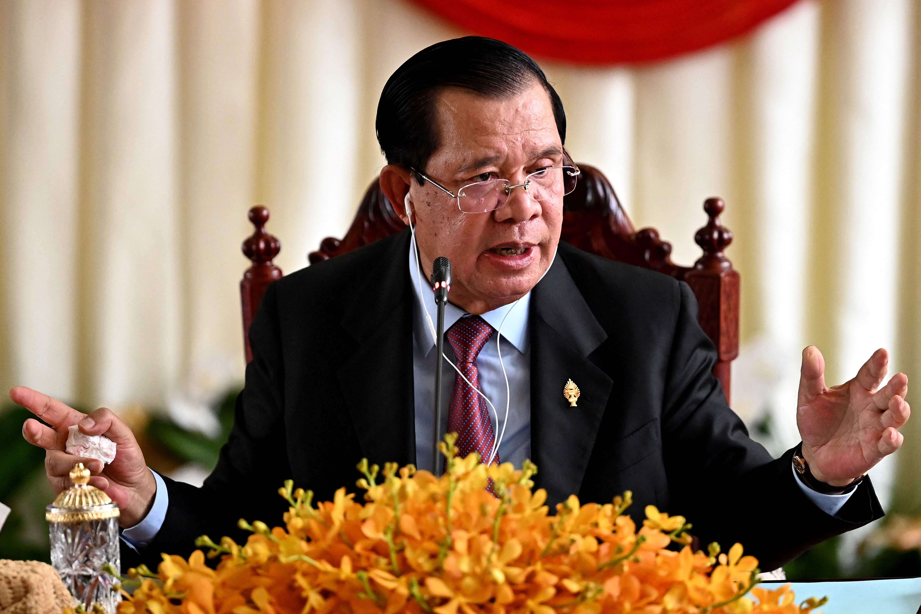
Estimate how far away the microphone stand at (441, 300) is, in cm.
435.5
